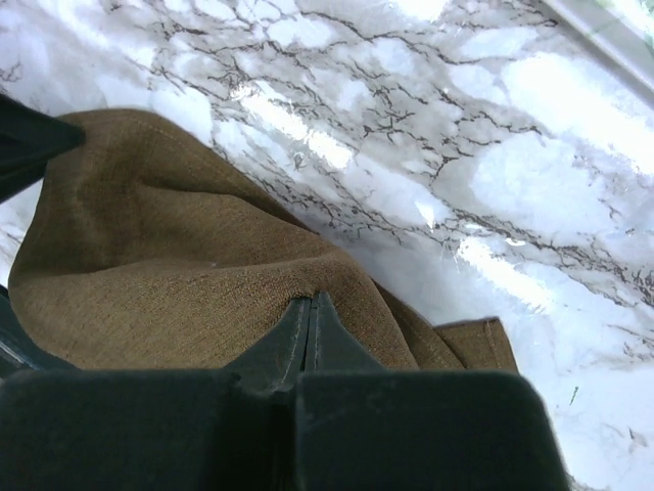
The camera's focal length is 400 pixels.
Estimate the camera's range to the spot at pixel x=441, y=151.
Somewhere near 19.4 centimeters.

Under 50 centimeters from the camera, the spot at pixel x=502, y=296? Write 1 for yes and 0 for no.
1

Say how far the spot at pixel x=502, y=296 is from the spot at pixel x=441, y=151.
Approximately 8.4 centimeters.

